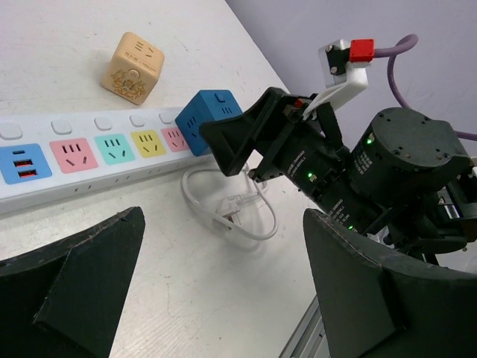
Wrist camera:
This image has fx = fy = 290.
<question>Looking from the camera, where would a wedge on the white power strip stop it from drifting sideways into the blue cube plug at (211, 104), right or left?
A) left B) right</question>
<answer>B</answer>
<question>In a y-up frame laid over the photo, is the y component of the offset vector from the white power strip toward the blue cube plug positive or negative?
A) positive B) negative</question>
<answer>A</answer>
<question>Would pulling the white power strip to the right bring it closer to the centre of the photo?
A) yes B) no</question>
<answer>A</answer>
